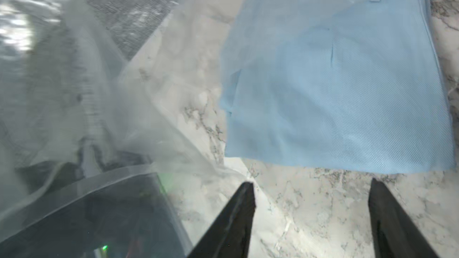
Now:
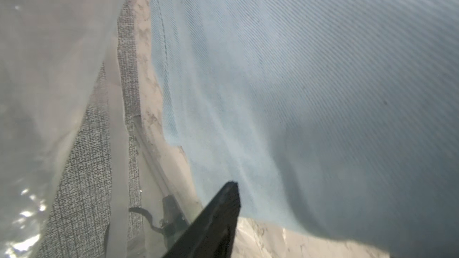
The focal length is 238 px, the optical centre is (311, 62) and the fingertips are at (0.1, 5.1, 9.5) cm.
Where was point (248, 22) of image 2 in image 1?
[324, 76]
